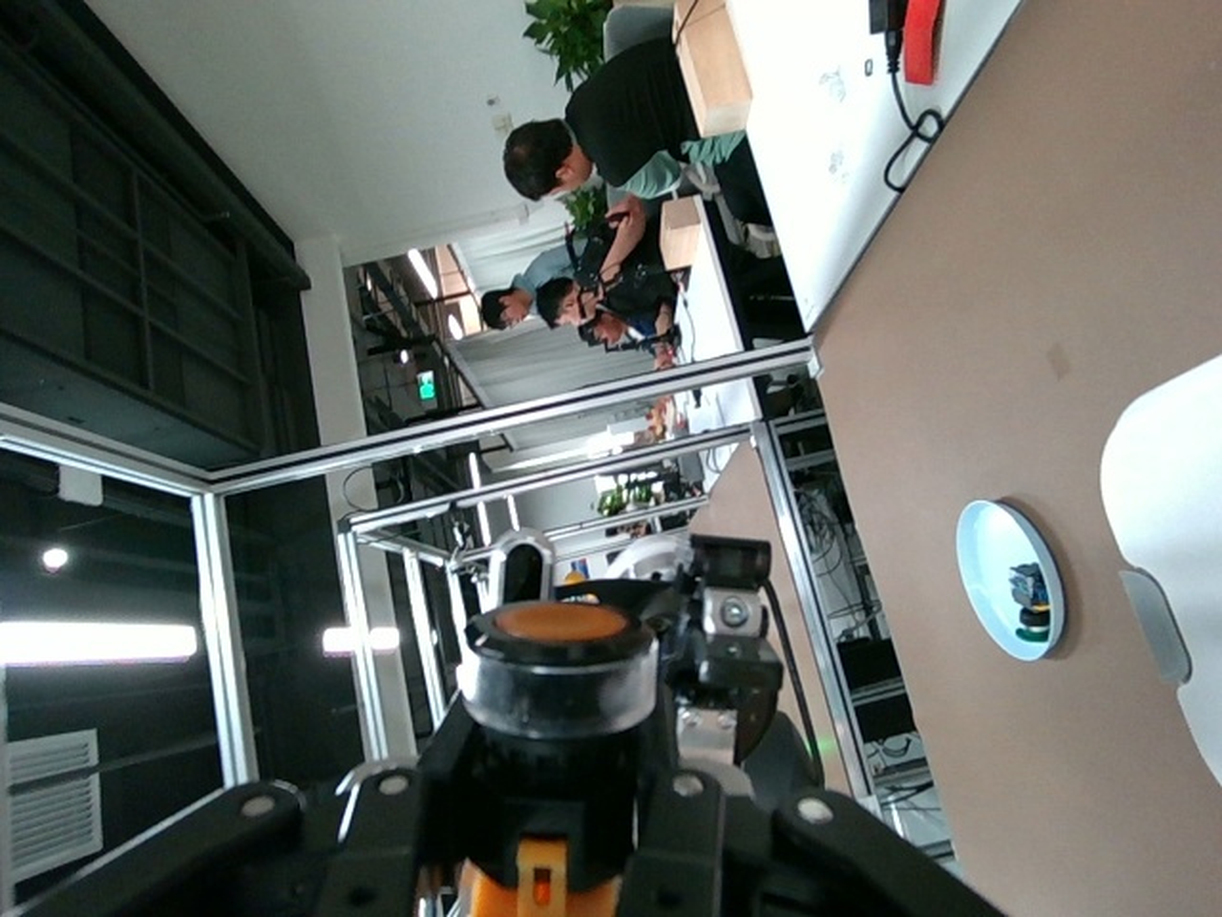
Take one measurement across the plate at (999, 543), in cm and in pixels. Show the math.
True span ≈ 18.1 cm
Edge pixels: (978, 502), (1043, 654)
Apparent span = √((1043 - 978)² + (654 - 502)²) = 165 px
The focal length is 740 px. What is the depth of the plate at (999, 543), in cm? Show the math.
Distance = focal length · true span / apparent span = 740 · 18.1 / 165 = 81.2 cm
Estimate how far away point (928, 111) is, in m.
0.806
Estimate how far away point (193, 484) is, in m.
1.336
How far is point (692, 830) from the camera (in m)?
0.106
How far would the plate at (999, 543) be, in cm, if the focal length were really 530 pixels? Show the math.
Distance = focal length · true span / apparent span = 530 · 18.1 / 165 = 58.1 cm
